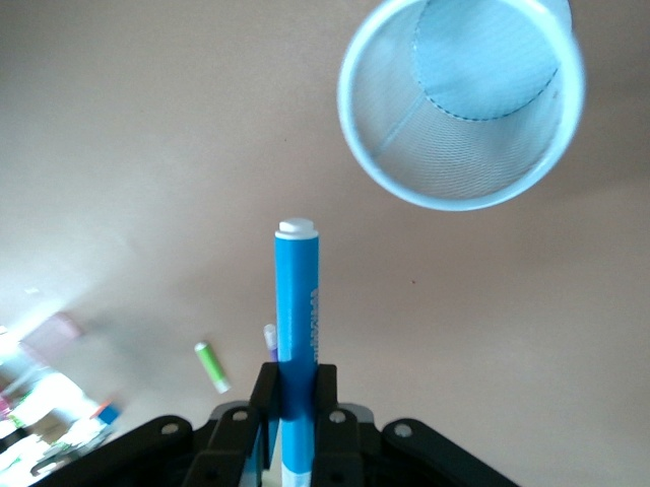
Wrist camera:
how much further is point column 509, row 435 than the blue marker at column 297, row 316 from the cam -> 29.7 centimetres
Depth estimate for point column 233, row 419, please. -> 11.6 centimetres
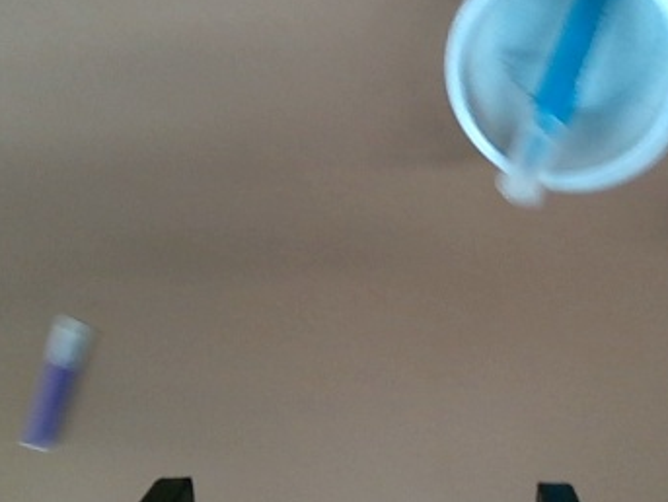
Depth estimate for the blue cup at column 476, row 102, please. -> 30.5 centimetres
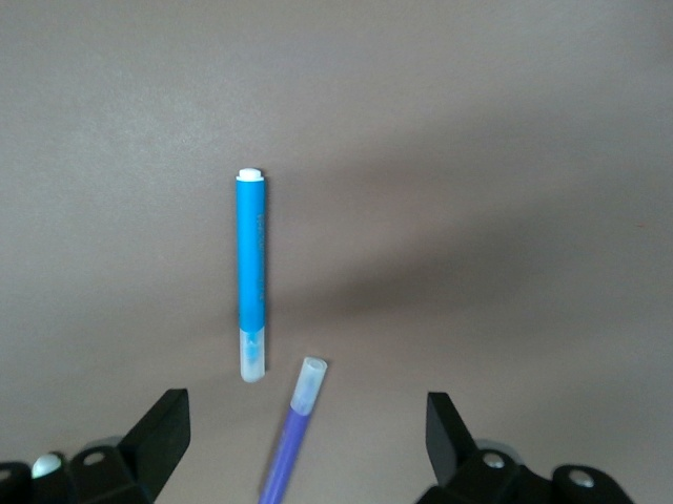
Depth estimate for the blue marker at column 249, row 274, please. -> 24.3 centimetres
